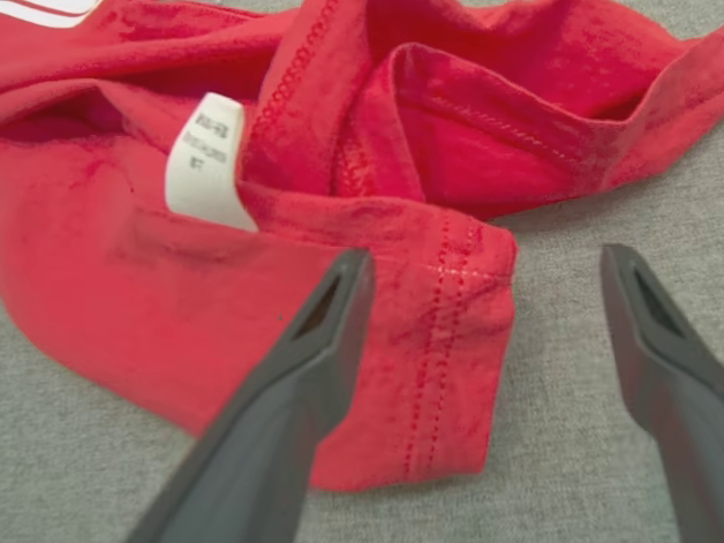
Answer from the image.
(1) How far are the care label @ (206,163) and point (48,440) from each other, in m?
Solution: 0.116 m
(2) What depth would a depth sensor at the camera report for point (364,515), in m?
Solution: 0.157 m
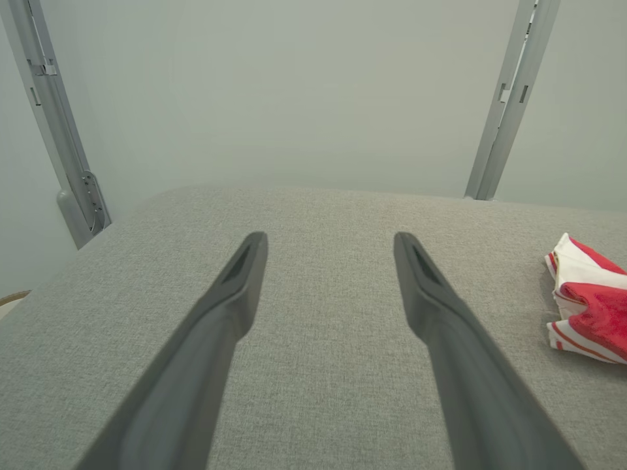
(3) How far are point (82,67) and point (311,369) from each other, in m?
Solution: 0.838 m
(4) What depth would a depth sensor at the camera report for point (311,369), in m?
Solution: 0.229 m
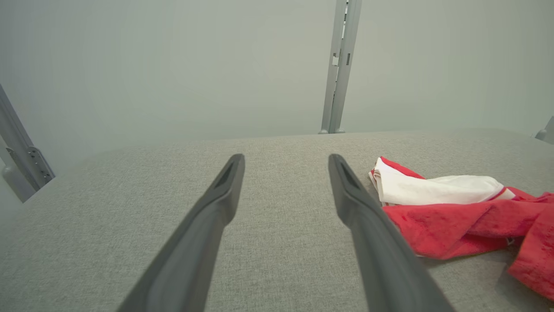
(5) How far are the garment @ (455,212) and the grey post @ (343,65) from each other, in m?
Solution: 0.590 m
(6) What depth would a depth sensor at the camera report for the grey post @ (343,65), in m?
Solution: 0.675 m
